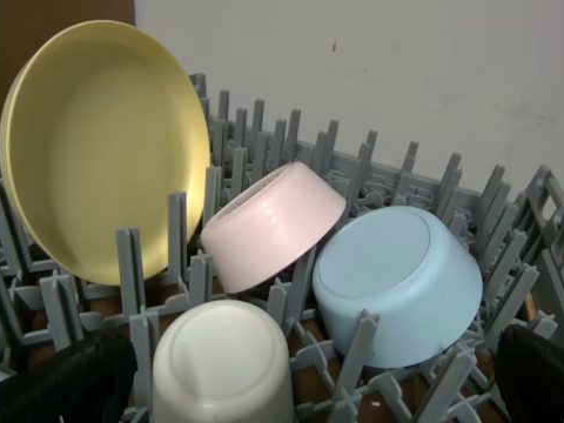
Prompt: Is the point at (166, 374) nearer than 0.1 metres to the camera or not?
Response: no

Prompt: What is the depth value of the point at (502, 257)?
Response: around 0.328 metres

Prompt: How far back is the point at (449, 53) relative to the cup at (225, 358), as seen by the camera?
Response: around 0.337 metres

Prompt: Find the distance between the point at (7, 269) and the camera.
Response: around 0.308 metres

Prompt: Assess if the point at (294, 74) is at a larger distance from the camera than the point at (243, 393).
Response: yes

